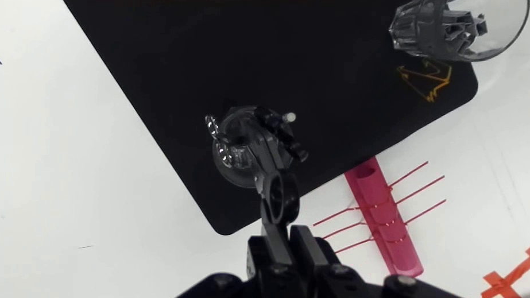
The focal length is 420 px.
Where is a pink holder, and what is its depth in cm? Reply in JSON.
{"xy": [385, 218], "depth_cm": 54.1}
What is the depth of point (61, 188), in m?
0.539
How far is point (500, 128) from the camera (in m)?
0.529
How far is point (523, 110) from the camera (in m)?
0.522
